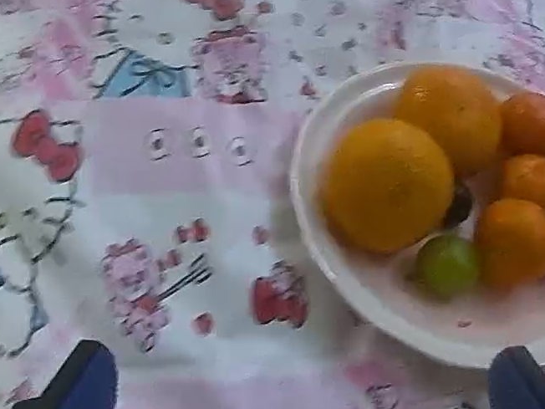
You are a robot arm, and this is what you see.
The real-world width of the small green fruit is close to 3.6 cm.
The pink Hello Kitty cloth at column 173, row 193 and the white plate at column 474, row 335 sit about 16.3 cm from each other.
